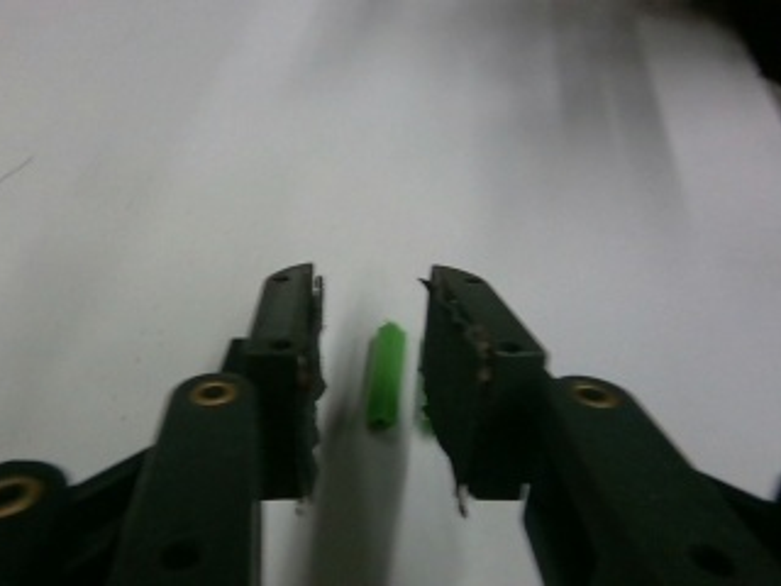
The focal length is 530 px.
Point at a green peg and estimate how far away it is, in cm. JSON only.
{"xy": [384, 374], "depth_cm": 12.2}
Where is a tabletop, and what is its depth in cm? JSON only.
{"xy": [111, 184], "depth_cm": 14.9}
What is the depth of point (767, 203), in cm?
17.7
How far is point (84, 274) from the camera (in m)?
0.131
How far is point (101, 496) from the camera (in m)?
0.064
